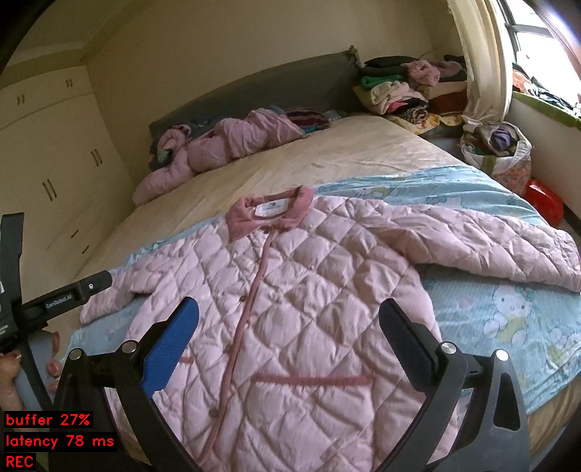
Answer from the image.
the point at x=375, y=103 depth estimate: 50.3 inches
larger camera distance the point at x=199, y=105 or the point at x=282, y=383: the point at x=199, y=105
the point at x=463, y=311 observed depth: 8.8 inches
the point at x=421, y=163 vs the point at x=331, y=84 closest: the point at x=421, y=163
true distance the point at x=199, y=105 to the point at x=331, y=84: 48.6 inches
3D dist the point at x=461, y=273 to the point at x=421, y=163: 19.0 inches
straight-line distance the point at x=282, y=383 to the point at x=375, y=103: 65.4 inches
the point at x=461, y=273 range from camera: 10.7 inches
